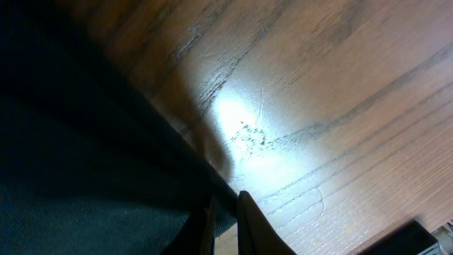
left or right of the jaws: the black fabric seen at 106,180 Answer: Left
